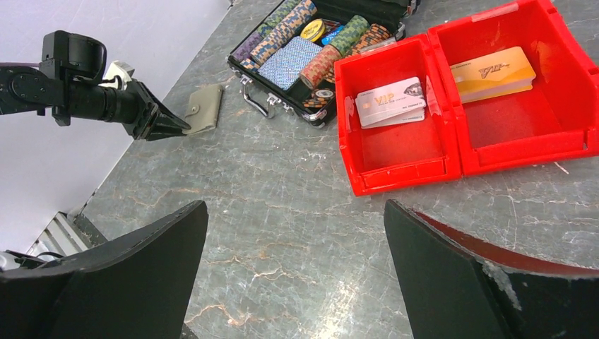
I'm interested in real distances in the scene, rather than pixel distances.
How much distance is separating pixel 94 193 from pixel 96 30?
358 mm

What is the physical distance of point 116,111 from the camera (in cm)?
49.7

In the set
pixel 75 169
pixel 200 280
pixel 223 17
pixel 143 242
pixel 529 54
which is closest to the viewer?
pixel 143 242

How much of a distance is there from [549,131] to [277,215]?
34.0 centimetres

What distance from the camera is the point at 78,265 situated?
7.1 centimetres

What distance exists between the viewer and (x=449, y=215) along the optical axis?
1.113 ft

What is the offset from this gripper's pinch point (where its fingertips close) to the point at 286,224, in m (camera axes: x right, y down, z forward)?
(-0.015, 0.057, 0.275)

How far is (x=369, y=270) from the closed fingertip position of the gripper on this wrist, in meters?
0.237

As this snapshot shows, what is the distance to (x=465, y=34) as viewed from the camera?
0.365 metres

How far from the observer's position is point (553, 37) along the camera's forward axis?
30.8 centimetres

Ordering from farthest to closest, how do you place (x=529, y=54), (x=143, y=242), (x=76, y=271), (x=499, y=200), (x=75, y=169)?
(x=75, y=169) → (x=529, y=54) → (x=499, y=200) → (x=143, y=242) → (x=76, y=271)

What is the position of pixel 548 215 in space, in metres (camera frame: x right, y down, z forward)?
(0.249, 0.044, 0.300)

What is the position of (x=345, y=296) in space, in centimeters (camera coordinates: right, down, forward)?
(5.4, 14.4, 34.8)

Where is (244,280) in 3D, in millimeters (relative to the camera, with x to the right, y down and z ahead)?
(-72, 148, 413)

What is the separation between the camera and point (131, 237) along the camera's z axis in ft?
0.312

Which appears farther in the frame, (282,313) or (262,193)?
(262,193)

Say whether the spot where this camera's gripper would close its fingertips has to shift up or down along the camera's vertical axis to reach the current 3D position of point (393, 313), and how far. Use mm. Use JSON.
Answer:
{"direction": "down", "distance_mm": 133}

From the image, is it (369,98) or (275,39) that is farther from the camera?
(275,39)

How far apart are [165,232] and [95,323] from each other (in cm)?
3.8

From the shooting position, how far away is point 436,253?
0.309 feet

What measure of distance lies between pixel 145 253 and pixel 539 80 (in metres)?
0.440

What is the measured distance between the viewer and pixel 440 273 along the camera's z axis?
0.092m

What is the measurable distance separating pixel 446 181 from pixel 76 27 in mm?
755

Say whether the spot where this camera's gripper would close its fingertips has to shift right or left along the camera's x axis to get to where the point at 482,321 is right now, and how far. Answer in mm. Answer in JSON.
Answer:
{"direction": "right", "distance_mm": 45}

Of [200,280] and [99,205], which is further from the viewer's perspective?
[99,205]

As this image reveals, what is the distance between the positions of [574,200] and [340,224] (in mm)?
239

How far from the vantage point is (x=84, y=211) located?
66.0cm
